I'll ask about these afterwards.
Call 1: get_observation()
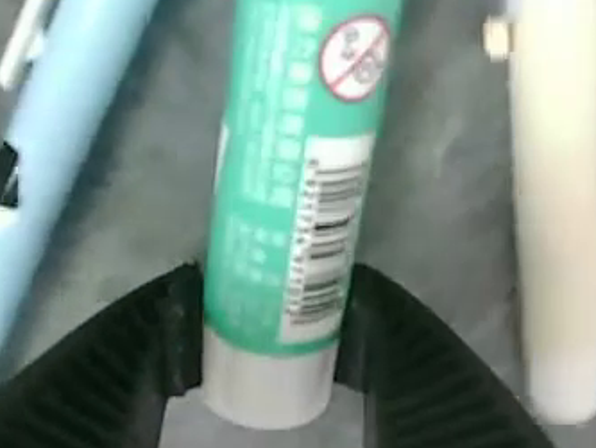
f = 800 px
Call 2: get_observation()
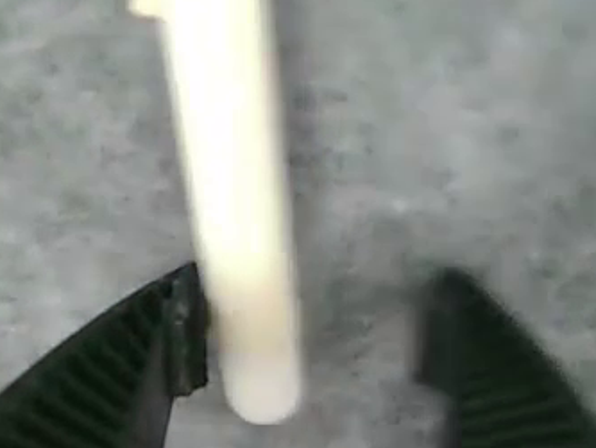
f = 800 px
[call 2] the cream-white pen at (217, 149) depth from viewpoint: 10.1 cm.
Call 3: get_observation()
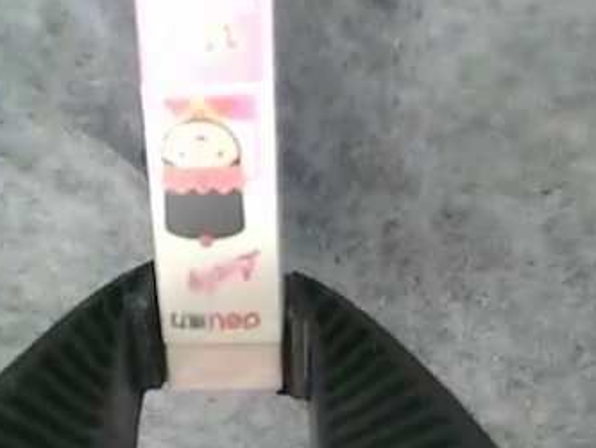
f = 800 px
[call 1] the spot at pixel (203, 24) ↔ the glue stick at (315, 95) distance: 2.4 cm.
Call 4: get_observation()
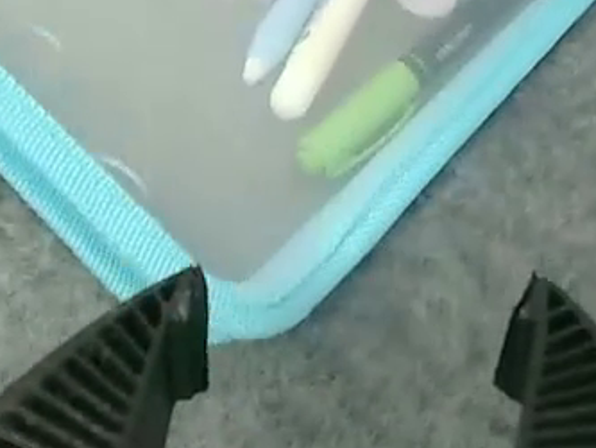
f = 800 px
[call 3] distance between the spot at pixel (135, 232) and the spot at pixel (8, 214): 2.2 cm.
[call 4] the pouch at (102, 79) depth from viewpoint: 21.5 cm.
